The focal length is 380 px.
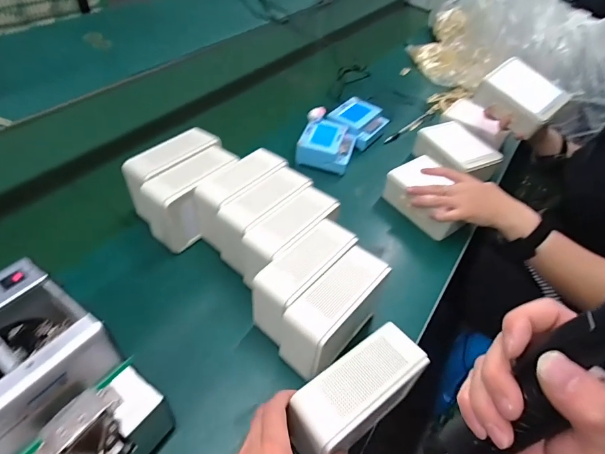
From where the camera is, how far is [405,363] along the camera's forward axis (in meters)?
0.368

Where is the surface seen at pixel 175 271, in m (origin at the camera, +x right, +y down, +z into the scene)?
(-0.181, 0.063, 0.540)

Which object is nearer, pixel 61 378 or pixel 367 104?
pixel 61 378

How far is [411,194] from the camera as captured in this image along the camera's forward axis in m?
0.632

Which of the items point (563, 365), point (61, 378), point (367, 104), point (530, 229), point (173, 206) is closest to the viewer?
point (563, 365)

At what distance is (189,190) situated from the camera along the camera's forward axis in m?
0.504

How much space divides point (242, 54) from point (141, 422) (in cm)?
122.8

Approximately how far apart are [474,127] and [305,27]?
95.9 cm

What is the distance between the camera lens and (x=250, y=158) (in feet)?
1.846

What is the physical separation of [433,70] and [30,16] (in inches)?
65.96

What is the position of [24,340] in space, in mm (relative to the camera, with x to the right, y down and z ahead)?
(-261, 106, 355)

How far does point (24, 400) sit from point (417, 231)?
56.5 centimetres

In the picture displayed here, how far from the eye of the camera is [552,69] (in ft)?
3.201

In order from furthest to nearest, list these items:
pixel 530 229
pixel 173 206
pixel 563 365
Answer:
pixel 530 229 > pixel 173 206 > pixel 563 365

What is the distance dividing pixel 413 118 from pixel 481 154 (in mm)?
203

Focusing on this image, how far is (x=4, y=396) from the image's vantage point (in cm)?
27.7

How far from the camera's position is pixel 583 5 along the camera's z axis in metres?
0.506

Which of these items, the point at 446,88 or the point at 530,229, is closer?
the point at 530,229

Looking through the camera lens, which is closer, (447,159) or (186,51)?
(447,159)

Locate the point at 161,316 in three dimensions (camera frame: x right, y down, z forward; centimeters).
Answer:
(-18.3, 11.6, 49.1)

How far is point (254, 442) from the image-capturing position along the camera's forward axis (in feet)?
1.009

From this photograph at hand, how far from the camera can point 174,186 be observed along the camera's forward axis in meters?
0.508

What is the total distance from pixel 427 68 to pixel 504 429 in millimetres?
1039
